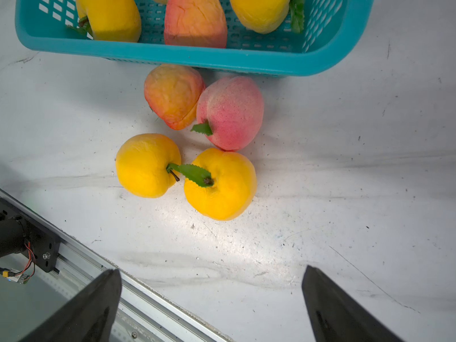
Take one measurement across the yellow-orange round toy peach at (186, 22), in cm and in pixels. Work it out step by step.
Physical size ~ 6.7 cm
Edges: (164, 21), (226, 24)
Size in pixels = sqrt((226 - 164)**2 + (24 - 21)**2) = 62 px
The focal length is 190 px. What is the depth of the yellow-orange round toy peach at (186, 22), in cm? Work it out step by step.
Distance = focal length * physical size / size in pixels = 190 * 6.7 / 62 = 20.5 cm
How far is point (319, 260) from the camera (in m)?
0.22
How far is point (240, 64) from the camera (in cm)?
14.3
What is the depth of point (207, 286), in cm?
26.6
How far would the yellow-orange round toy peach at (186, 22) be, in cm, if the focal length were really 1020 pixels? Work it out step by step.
Distance = focal length * physical size / size in pixels = 1020 * 6.7 / 62 = 110.2 cm
